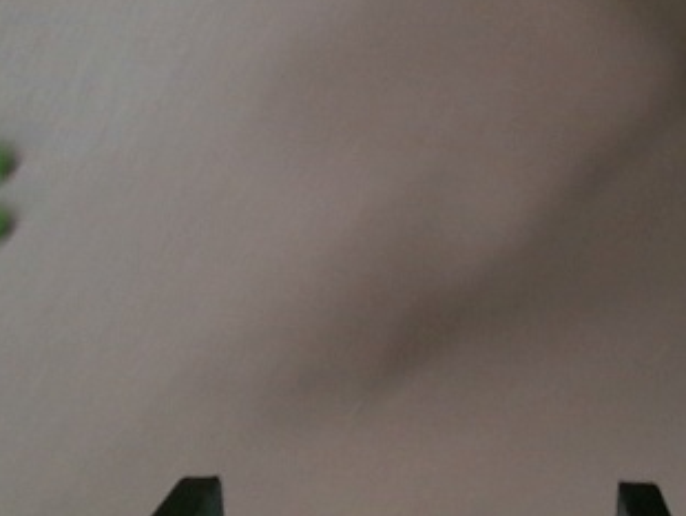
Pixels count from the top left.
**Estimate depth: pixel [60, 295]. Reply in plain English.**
In this image, the depth of pixel [60, 295] is roughly 218 mm.

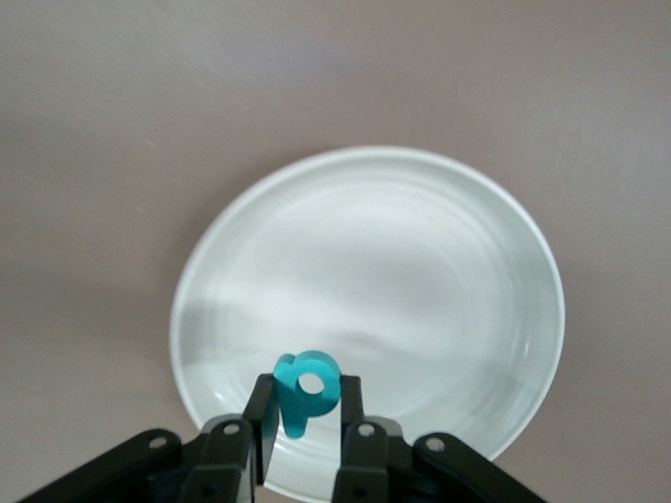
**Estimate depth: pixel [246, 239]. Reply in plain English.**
In this image, the depth of pixel [246, 239] is roughly 196 mm.

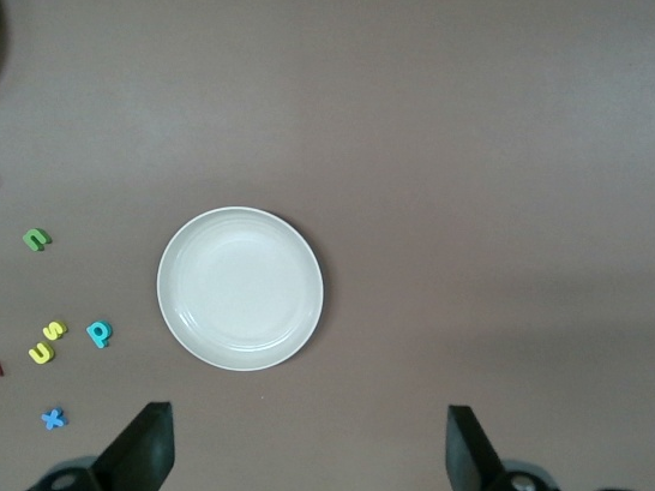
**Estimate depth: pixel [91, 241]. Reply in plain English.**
In this image, the depth of pixel [91, 241] is roughly 585 mm.

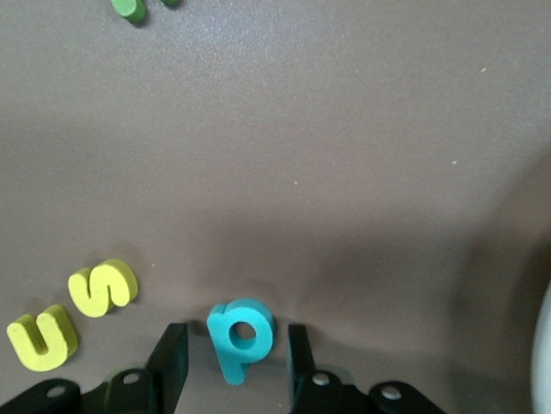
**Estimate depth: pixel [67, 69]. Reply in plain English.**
In this image, the depth of pixel [67, 69] is roughly 150 mm.

